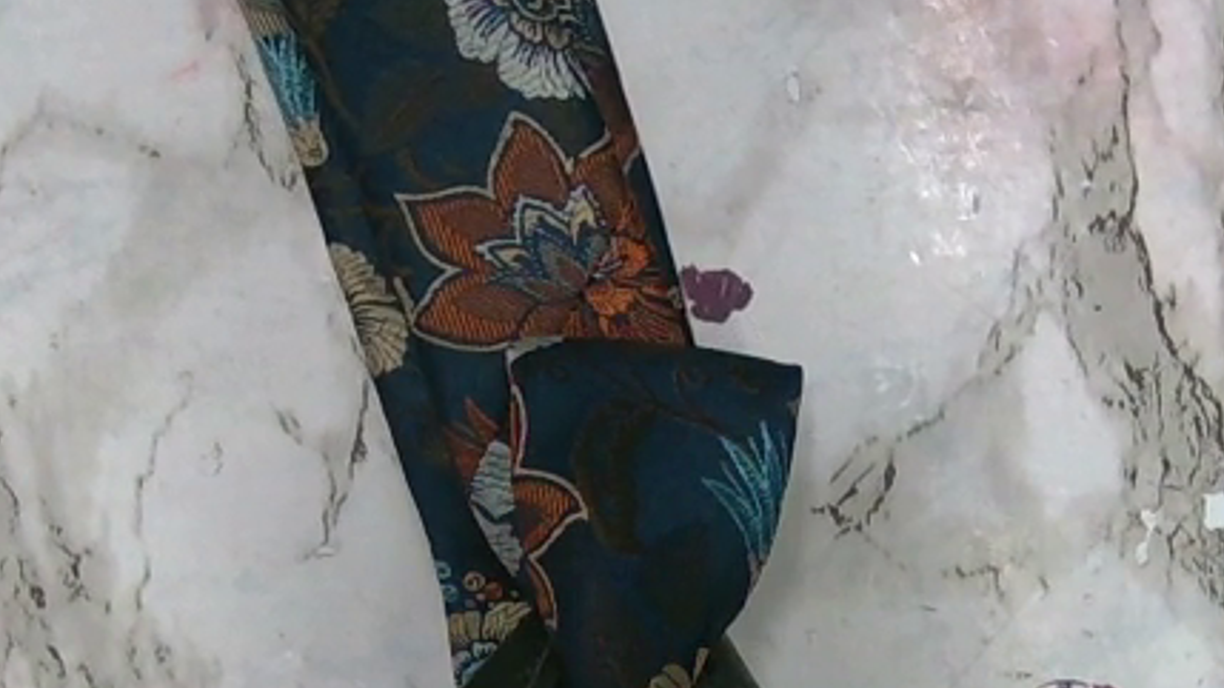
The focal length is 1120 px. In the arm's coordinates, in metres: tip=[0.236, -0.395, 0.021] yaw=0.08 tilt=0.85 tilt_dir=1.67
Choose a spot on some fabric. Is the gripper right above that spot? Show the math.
Fabric: pixel (594, 461)
Where the gripper would land: (627, 651)
Error right in the image ≈ -0.002 m
Error up in the image ≈ 0.025 m
Image right, in the arm's axes = (cos(yaw), sin(yaw)) = (cos(0.08), sin(0.08)) = (0.997, 0.080)
Image up, in the arm's axes = (-sin(yaw), cos(yaw)) = (-0.080, 0.997)
Move = error right × image right + error up × image up = -0.002 × (0.997, 0.080) + 0.025 × (-0.080, 0.997) = (-0.004, 0.025) m
Goal = tip + move = (0.236, -0.395) + (-0.004, 0.025) = (0.232, -0.370) m
Length of the move = √((-0.004)² + 0.025²) = 0.025 m
Lined up (within 0.02 m)? 0.025 ≥ 0.02, so no
